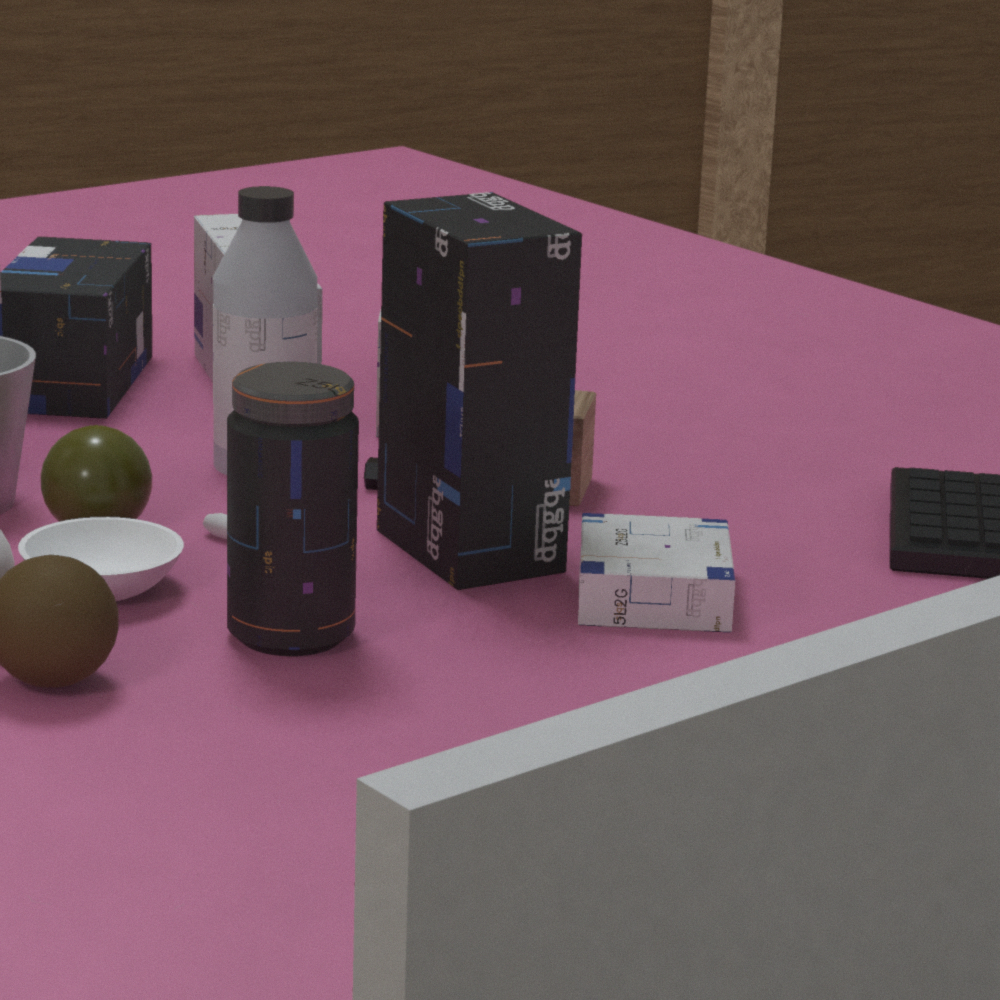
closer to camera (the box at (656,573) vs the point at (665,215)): The box at (656,573).
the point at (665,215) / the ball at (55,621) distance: 10.3 ft.
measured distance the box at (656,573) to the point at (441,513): 0.4 ft.
